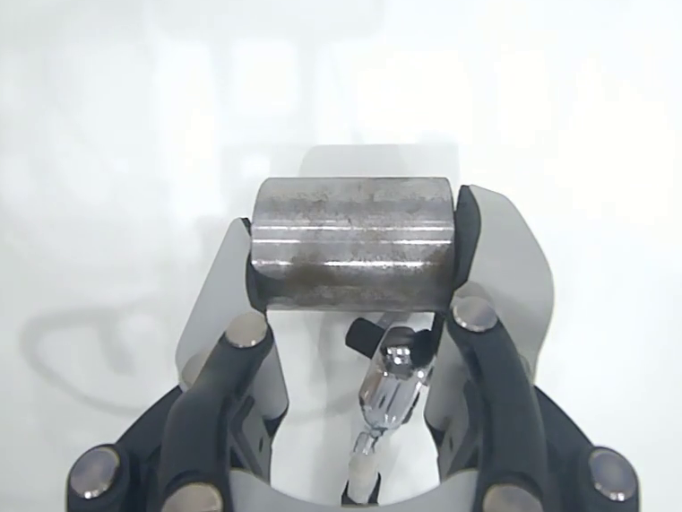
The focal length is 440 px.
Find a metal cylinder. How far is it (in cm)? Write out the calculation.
Pixel: (360, 246)
Opposite edges: (252, 245), (453, 245)
Span in the image = 453 - 252 = 201 px
Real span ≈ 5.2 cm
Distance from the camera = focal length * real span / span in the image = 440 * 5.2 / 201 = 11.4 cm
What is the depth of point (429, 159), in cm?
14.2
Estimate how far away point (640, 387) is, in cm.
17.6
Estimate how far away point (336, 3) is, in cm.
12.5
